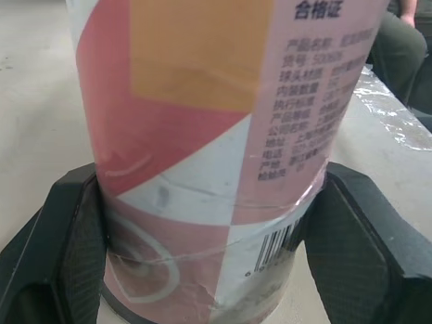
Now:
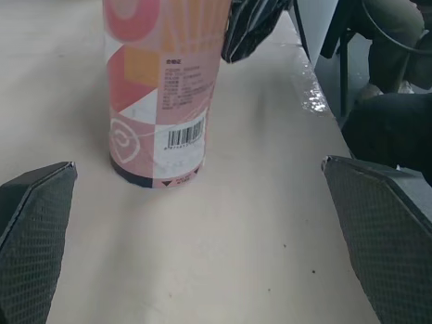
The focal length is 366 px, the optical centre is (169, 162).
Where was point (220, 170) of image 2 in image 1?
hidden
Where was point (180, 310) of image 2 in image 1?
out of view
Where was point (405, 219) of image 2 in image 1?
on the gripper
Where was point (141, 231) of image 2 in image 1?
out of view
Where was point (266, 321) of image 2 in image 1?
out of view
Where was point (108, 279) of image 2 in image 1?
out of view
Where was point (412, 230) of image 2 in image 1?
on the gripper
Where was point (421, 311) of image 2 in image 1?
on the gripper
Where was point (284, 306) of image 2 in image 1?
out of view
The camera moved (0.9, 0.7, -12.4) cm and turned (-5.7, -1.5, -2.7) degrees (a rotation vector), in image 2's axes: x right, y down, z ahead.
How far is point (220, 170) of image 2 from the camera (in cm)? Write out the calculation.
Match in image 1: hidden, so can't triangulate
Estimated depth ≈ 24.1 cm
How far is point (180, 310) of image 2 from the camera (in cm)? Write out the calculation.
Match in image 1: out of view, so can't triangulate
Estimated depth ≈ 16.4 cm
